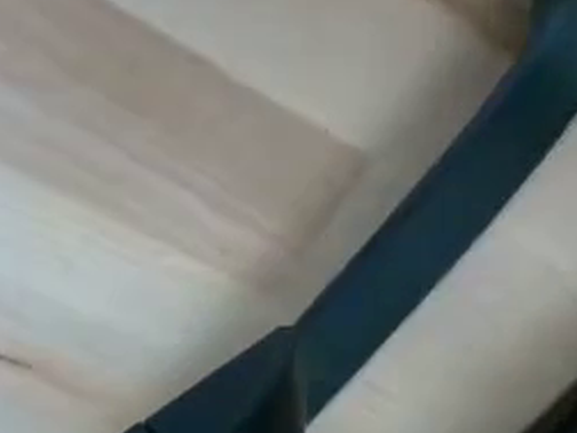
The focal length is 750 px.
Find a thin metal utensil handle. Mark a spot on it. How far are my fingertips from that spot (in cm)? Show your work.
Where the fingertips would meet: at (467, 365), depth: about 10.9 cm
Thin metal utensil handle: at (415, 246), depth: about 16.5 cm
Ahead = object depth - fingertip depth = 16.5 - 10.9 = 5.6 cm
Right of the fingertips: about -0.6 cm
Down from the fingertips: about -1.7 cm
Straight-line distance = sqrt(ahead^2 + right^2 + down^2) = sqrt(5.6^2 + (-0.6)^2 + (-1.7)^2) = 5.9 cm
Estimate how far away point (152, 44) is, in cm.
14.4
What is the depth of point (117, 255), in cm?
16.9
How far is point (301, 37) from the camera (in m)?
0.145
